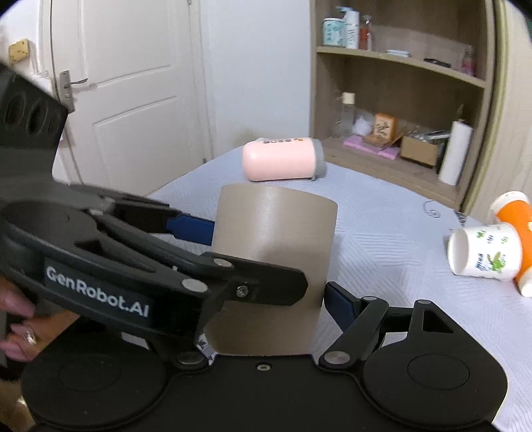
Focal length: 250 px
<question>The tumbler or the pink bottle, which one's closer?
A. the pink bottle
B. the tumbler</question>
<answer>B. the tumbler</answer>
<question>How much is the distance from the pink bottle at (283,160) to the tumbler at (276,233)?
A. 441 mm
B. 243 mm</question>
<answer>B. 243 mm</answer>
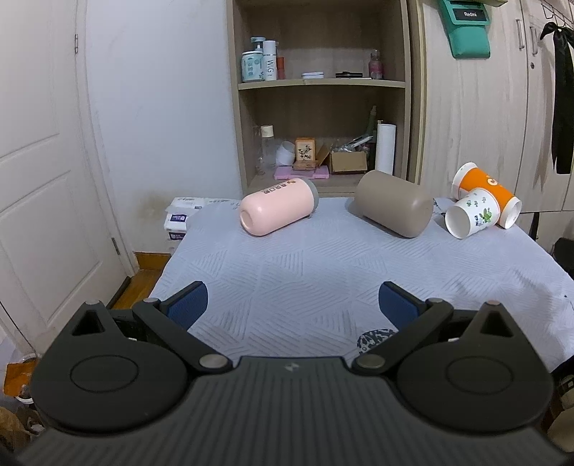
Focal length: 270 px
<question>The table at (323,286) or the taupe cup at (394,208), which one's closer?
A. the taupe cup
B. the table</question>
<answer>B. the table</answer>
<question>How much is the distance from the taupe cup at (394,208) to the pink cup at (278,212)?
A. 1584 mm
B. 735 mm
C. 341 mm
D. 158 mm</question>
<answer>D. 158 mm</answer>
